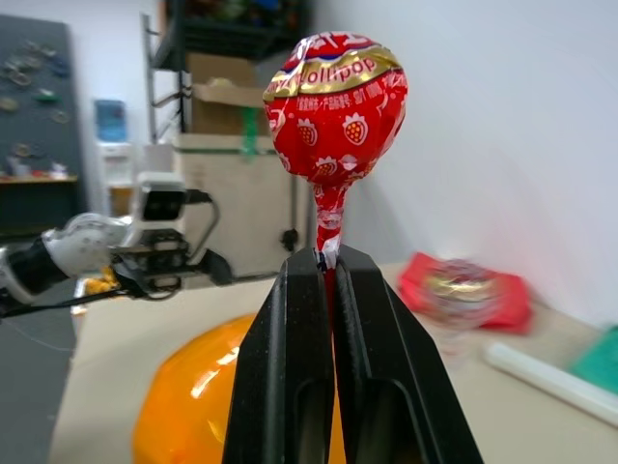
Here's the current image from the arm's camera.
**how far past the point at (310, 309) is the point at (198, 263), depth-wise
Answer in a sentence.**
Behind the point at (310, 309), at a greater camera distance, sits the point at (198, 263), by 0.340 metres.

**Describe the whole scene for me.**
A black gripper holds up a wrapped candy on a stick above a pale tabletop. On the table are a shiny orange object, a red item and a white rod-like object, all near a plain white wall. In the blurry background on the left there is a white and black robot arm, with shelving and cardboard boxes behind it.

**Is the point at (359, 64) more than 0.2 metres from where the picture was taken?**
No.

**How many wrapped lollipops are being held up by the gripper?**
Just one.

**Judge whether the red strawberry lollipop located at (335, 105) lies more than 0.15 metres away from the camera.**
No.

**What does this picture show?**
It shows a black gripper holding a red wrapped lollipop upright over a table in a workshop-like room.

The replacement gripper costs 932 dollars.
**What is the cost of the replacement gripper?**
932 dollars

